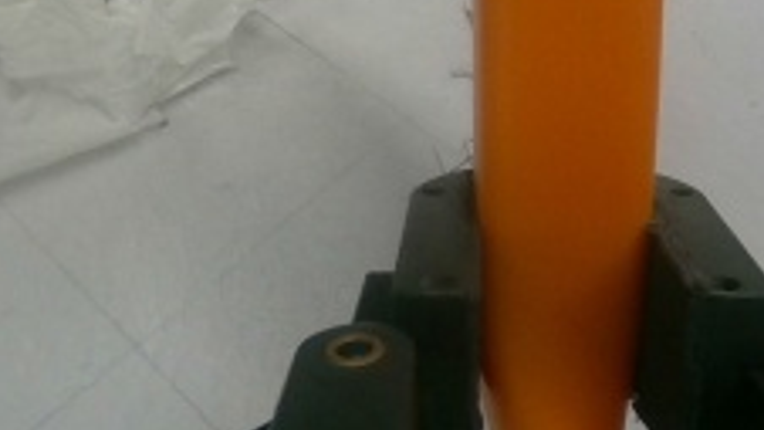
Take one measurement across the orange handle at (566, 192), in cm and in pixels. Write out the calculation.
Actual span: about 2.1 cm
Opposite edges: (478, 192), (650, 192)
Span in pixels = 650 - 478 = 172 px
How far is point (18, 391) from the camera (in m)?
0.164
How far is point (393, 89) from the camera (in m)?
0.217
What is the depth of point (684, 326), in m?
0.077
